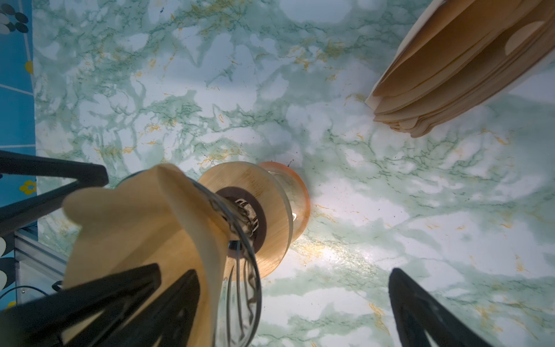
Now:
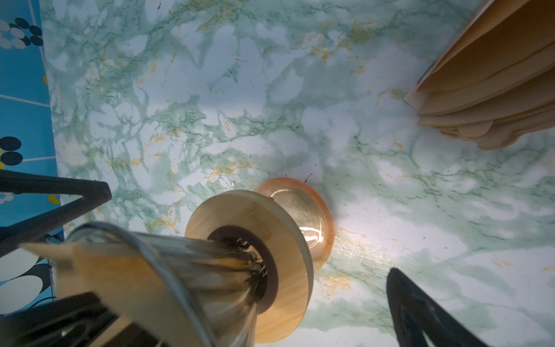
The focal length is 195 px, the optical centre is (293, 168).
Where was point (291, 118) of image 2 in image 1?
[277, 113]
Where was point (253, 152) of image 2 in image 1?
[243, 141]
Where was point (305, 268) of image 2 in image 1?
[287, 216]
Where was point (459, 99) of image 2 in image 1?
[398, 102]
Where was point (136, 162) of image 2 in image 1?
[128, 150]
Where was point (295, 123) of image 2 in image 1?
[281, 117]
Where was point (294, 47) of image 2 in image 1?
[281, 56]
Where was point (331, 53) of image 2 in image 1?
[311, 63]
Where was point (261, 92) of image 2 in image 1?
[253, 90]
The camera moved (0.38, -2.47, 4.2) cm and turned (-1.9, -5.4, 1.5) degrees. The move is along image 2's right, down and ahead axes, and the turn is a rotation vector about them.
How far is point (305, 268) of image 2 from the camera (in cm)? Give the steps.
Match in image 1: (287, 216)
Lens distortion: small, but non-square pixels can throw off triangulation
Estimated depth ≈ 11.4 cm
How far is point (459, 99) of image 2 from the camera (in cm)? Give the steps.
Match in image 1: (398, 102)
Lens distortion: small
Without the rotation = (398, 102) rotated by (1.9, 5.4, -1.5) degrees = (423, 87)
Disparity in x = 423 - 459 = -36 px
Pixels from centre = 423 - 293 = 130 px
Depth = (focal length * move right - pixels from centre * move ahead) / disparity = (195 * 0.38 - 130 * 4.2) / (-36) = (74.1 - 546) / (-36) = -471.9 / (-36) = 13.1 cm
